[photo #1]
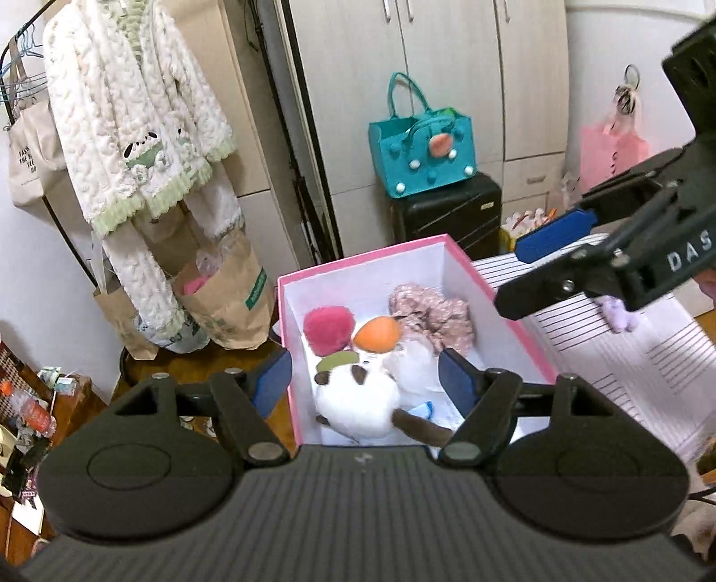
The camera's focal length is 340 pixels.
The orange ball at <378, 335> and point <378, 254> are 3 in apart.
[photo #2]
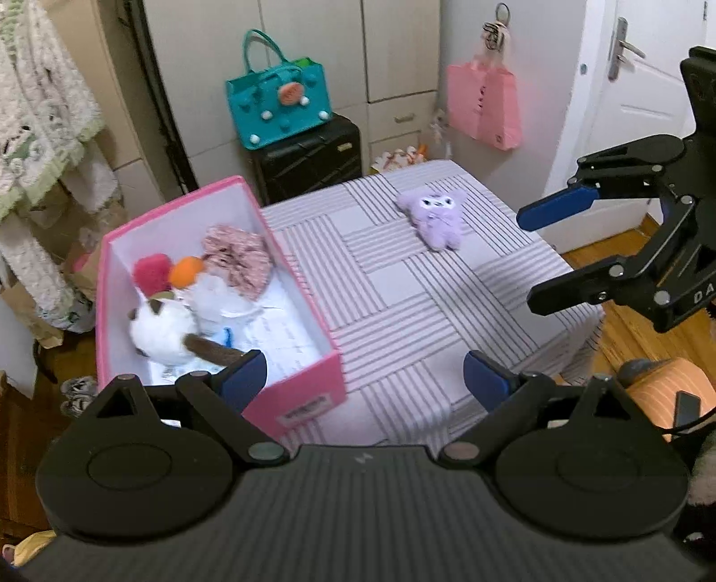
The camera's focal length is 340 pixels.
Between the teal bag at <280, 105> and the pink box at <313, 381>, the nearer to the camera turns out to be the pink box.
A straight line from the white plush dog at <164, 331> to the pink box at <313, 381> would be 7 in long.
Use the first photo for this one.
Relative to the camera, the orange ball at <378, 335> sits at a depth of 14 in.
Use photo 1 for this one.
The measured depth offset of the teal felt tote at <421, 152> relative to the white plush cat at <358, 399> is 23 in.
